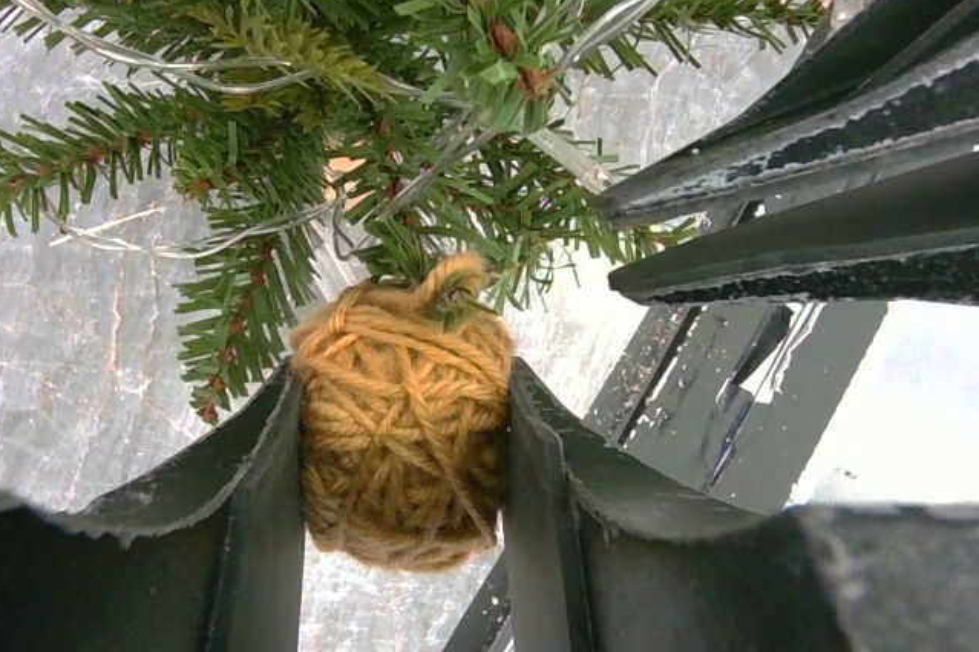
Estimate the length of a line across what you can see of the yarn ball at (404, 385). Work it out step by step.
Physical size ≈ 5.3 cm
Edge pixels: (396, 284), (421, 572)
Size in pixels = √((421 - 396)² + (572 - 284)²) = 289 px
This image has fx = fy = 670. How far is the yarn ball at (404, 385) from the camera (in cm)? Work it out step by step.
Depth = focal length × physical size / size in pixels = 670 × 5.3 / 289 = 12.3 cm
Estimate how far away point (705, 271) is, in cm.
10.0
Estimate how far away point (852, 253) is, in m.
0.087
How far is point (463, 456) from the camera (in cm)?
11.5
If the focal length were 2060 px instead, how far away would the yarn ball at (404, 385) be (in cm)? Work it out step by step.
Depth = focal length × physical size / size in pixels = 2060 × 5.3 / 289 = 37.8 cm
